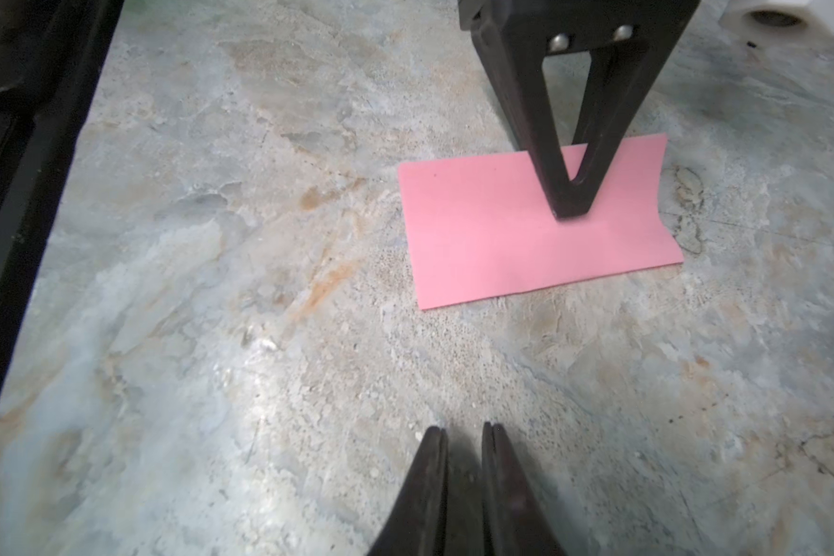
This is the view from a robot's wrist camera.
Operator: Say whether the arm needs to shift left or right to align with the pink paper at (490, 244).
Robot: right
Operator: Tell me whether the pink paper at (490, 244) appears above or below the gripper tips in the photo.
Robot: above
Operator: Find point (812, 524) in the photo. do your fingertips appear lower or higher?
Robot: higher
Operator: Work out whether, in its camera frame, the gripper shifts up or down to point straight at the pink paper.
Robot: up
